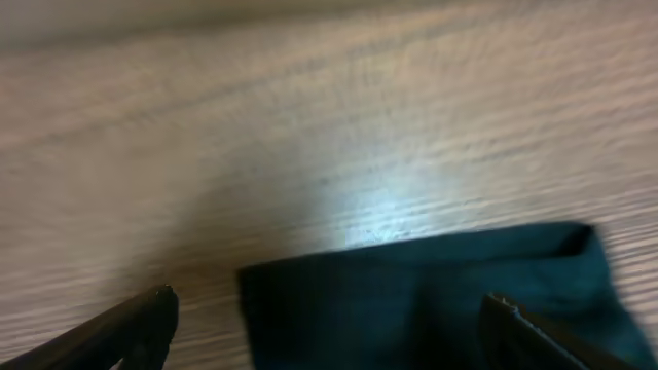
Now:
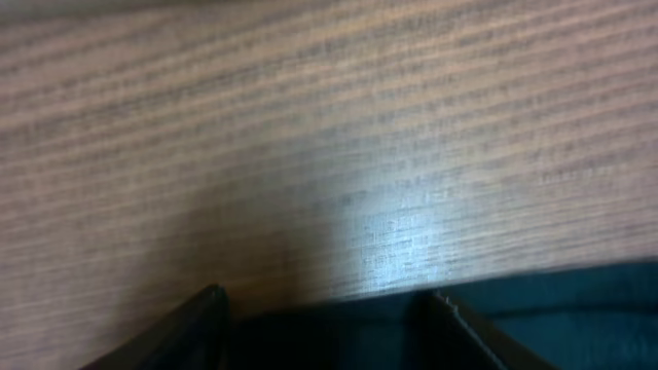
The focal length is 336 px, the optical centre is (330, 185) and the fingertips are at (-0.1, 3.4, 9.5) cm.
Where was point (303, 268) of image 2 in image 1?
[290, 234]
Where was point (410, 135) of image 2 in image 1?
[371, 133]
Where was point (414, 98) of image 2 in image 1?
[375, 104]
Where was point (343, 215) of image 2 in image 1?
[322, 193]
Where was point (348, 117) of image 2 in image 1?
[324, 120]
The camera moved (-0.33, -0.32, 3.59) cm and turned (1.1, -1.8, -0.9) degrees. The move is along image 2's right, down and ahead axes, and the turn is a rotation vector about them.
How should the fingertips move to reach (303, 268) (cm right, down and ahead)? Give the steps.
Same point in image 1: (290, 234)
Lens distortion: small
With the camera's turn undone = (290, 234) rotated by (-1.1, 1.8, 0.9) degrees = (300, 240)
Disparity in y = 240 − 268 = -28 px
Pixels from centre = 240 − 185 = 55 px
Depth = (focal length × move down − pixels from centre × move ahead) / disparity = (336 × (-0.32) − 55 × 3.59) / (-28) = (-107.52 − 197.45) / (-28) = -304.97 / (-28) = 10.9 cm
Right of the camera = (x − centre x) × depth / focal length = (303 − 330) × 10.9 / 336 = -0.9 cm
Down from the camera = (y − centre y) × depth / focal length = (268 − 185) × 10.9 / 336 = 2.7 cm
From the fingertips = (right, down, depth) − fingertips = (-0.9, 2.7, 10.9) − (-0.1, 3.4, 9.5) = (-0.8, -0.7, 1.4) cm
Between the fingers? no
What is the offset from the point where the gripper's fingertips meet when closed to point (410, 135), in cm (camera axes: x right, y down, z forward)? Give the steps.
Same point in image 1: (371, 133)
Lens distortion: small
With the camera's turn undone = (371, 133) rotated by (-1.1, 1.8, 0.9) degrees = (382, 140)
Disparity in x = 382 − 410 = -28 px
Pixels from centre = 382 − 330 = 52 px
Depth = (focal length × move right − pixels from centre × move ahead) / disparity = (336 × (-0.33) − 52 × 3.59) / (-28) = (-110.88 − 186.68) / (-28) = -297.56 / (-28) = 10.6 cm
Right of the camera = (x − centre x) × depth / focal length = (410 − 330) × 10.6 / 336 = 2.5 cm
Down from the camera = (y − centre y) × depth / focal length = (135 − 185) × 10.6 / 336 = -1.6 cm
From the fingertips = (right, down, depth) − fingertips = (2.5, -1.6, 10.6) − (-0.1, 3.4, 9.5) = (2.6, -5.0, 1.1) cm
Between the fingers? no
